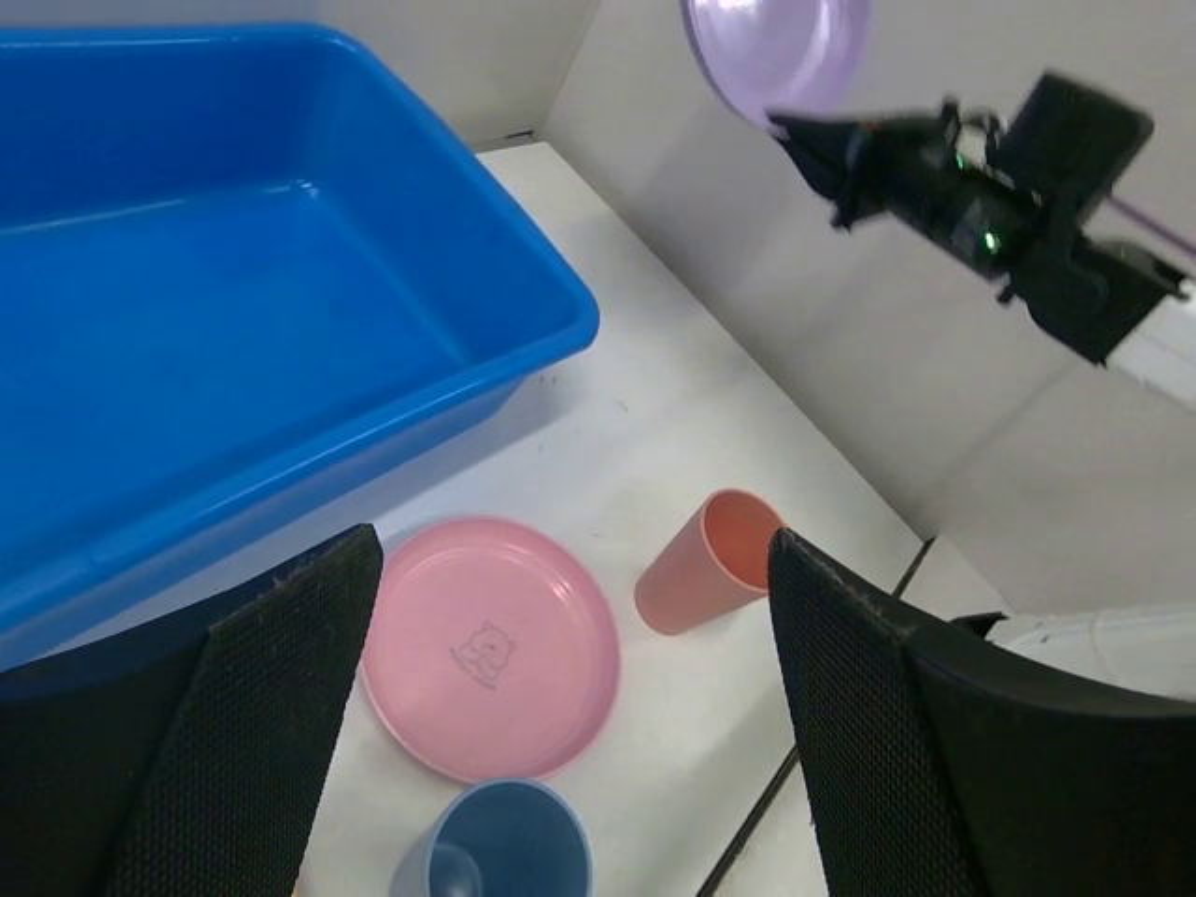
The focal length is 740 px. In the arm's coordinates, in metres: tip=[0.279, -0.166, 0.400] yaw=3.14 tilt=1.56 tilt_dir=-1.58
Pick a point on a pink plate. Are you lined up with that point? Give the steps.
Pink plate: pixel (492, 643)
Spot straight below the gripper: (301, 860)
Error right in the image: about 0.099 m
Error up in the image: about 0.152 m
Image right, in the arm's axes = (cos(yaw), sin(yaw)) = (cos(3.14), sin(3.14)) = (-1.000, 0.002)
Image up, in the arm's axes = (-sin(yaw), cos(yaw)) = (-0.002, -1.000)
Move = error right * image right + error up * image up = 0.099 * (-1.000, 0.002) + 0.152 * (-0.002, -1.000) = (-0.099, -0.152) m
New position = tip + move = (0.279, -0.166) + (-0.099, -0.152) = (0.180, -0.318) m
Distance to move = sqrt((-0.099)^2 + (-0.152)^2) = 0.181 m
Lined up (within 0.02 m)? 0.181 >= 0.02, so no
